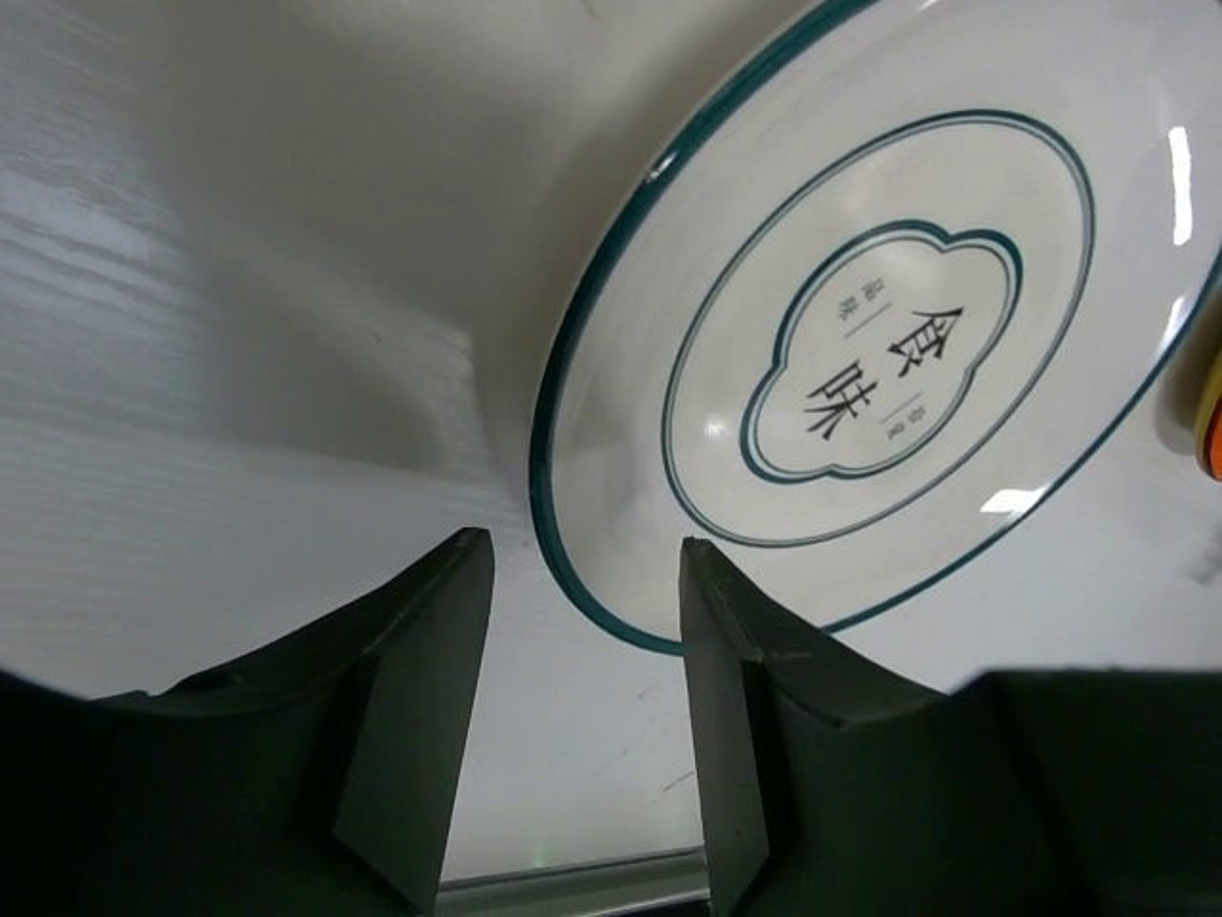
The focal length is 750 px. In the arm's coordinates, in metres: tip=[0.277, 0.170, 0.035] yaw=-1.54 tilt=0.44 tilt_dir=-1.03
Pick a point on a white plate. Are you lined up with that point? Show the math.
White plate: at (909, 266)
Going straight down, the gripper lands at: (551, 492)
Offset right in the image: about 0.086 m
Offset up in the image: about 0.037 m
Image right, in the arm's axes = (cos(yaw), sin(yaw)) = (cos(-1.54), sin(-1.54)) = (0.031, -1.000)
Image up, in the arm's axes = (-sin(yaw), cos(yaw)) = (1.000, 0.031)
Move = offset right * image right + offset up * image up = 0.086 * (0.031, -1.000) + 0.037 * (1.000, 0.031) = (0.040, -0.085) m
Target = tip + move = (0.277, 0.170) + (0.040, -0.085) = (0.317, 0.085) m
Length of the move = sqrt(0.040^2 + (-0.085)^2) = 0.094 m
Lined up (within 0.02 m)? 0.094 >= 0.02, so no
